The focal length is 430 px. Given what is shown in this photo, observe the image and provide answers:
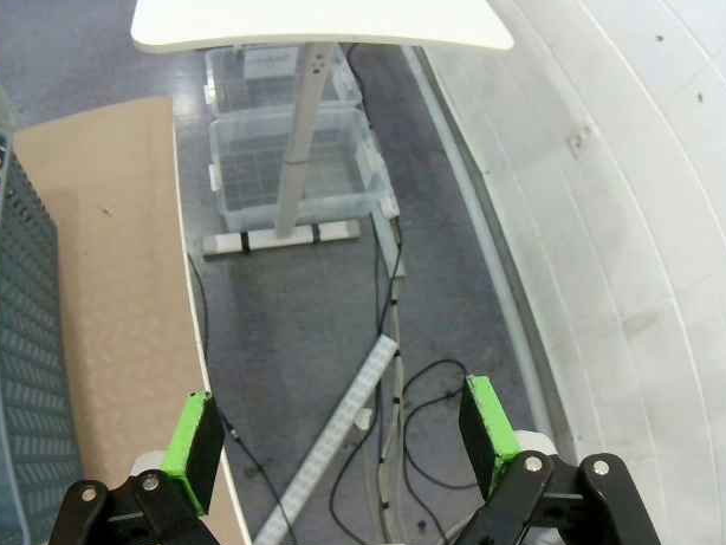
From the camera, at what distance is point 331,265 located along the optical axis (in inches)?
53.44

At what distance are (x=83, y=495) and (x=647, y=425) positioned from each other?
125.1 cm

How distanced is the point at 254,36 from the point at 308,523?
1.151 meters

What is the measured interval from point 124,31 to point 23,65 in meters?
0.533

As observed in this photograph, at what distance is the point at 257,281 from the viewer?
1.285 metres

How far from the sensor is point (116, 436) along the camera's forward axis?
0.288 meters

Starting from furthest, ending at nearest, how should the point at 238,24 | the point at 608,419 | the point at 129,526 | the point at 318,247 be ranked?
the point at 318,247, the point at 608,419, the point at 238,24, the point at 129,526

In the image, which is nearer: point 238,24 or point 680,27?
point 238,24

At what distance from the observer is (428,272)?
55.97 inches

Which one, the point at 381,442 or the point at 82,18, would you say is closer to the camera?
the point at 381,442

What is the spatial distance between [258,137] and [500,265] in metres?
0.954

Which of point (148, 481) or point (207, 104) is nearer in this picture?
point (148, 481)

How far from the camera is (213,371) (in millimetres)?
1158

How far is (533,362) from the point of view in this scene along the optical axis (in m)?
1.356

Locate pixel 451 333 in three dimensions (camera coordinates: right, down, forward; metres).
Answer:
(0.283, 0.197, 1.357)

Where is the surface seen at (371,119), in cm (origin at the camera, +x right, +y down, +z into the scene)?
(3.5, -60.1, 163.1)

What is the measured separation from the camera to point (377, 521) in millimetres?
1092

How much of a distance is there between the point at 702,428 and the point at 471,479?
2.325ft

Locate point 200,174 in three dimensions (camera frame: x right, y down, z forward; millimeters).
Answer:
(-556, -339, 1385)

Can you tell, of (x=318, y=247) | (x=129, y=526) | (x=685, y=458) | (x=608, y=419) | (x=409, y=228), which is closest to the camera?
(x=129, y=526)

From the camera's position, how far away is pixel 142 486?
83 mm

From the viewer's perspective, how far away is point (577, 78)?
39.97 inches

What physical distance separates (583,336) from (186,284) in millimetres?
1167
